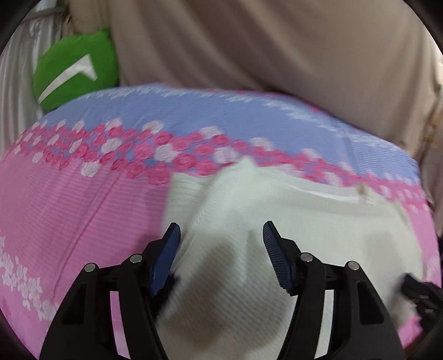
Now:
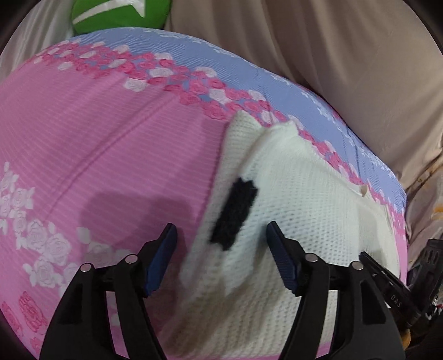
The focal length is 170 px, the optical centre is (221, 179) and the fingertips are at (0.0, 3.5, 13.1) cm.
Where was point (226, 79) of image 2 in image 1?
[175, 126]
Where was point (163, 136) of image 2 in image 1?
[114, 222]
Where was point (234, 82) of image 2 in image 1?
[183, 126]
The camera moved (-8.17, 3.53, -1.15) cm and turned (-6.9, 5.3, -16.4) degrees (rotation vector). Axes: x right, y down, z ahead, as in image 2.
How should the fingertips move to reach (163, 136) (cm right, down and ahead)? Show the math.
Match in image 1: (114, 222)
Lens distortion: too large to triangulate
Depth by eye ~ 16.2 cm
Right of the camera ~ -5.9 cm
Down from the camera ~ -4.4 cm
Offset = (right, down, depth) - fingertips = (-5.9, -4.4, 16.2) - (0.0, 3.5, 13.1) = (-5.9, -7.9, 3.1) cm
Between the fingers? no
